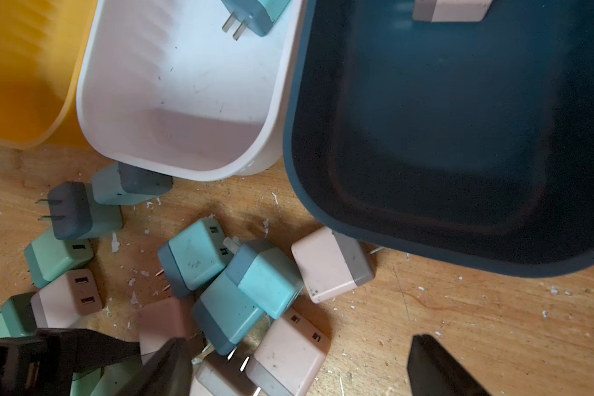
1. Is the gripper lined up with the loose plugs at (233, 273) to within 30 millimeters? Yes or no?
no
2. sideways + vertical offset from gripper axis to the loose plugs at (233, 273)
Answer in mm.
left: 45 millimeters; down: 48 millimeters
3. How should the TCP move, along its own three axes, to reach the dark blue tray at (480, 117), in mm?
right: 120 millimeters; up: 36 millimeters; forward: 134 millimeters
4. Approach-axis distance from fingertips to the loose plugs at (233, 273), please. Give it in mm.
87 millimeters
